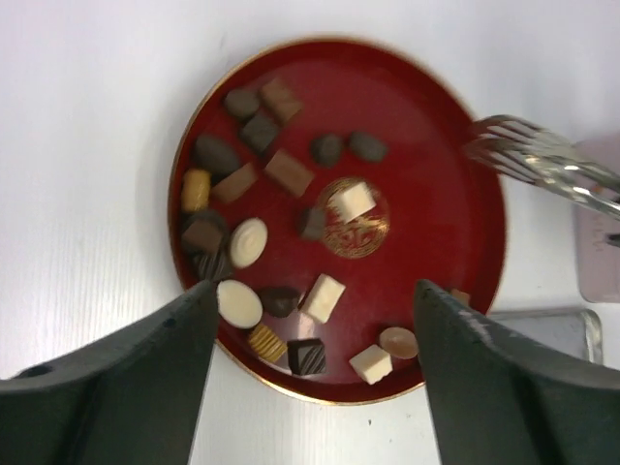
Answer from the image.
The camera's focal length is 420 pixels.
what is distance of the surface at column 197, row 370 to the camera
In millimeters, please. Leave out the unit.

124

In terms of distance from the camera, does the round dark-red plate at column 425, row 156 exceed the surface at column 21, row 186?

yes

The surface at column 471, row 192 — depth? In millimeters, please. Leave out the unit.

406

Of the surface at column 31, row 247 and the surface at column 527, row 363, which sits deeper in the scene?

surface at column 31, row 247

